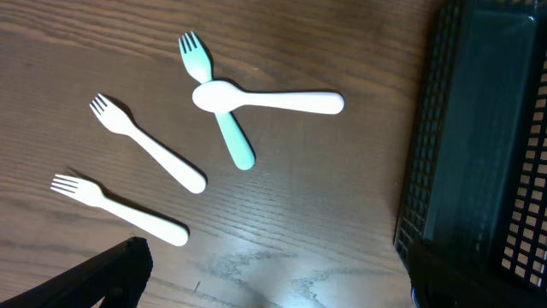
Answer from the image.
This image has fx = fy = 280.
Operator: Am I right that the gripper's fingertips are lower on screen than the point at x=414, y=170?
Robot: yes
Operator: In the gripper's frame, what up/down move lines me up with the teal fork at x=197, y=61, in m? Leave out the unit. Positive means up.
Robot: 0.032
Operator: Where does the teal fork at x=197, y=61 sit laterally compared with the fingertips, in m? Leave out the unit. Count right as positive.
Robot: -0.083
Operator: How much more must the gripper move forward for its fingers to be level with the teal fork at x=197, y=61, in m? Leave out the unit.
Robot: 0.234
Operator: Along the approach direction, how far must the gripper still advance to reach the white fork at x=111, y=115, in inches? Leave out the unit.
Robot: 8.7
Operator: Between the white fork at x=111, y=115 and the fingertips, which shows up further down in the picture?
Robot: the fingertips
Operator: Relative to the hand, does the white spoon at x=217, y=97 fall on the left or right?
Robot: left
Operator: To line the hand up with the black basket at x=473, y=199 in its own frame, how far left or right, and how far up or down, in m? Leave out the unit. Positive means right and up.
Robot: (0.206, -0.096)
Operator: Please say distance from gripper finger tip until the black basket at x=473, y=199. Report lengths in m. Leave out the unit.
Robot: 0.282
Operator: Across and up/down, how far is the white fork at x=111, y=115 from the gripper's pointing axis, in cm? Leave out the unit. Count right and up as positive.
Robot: (-18.2, -2.3)
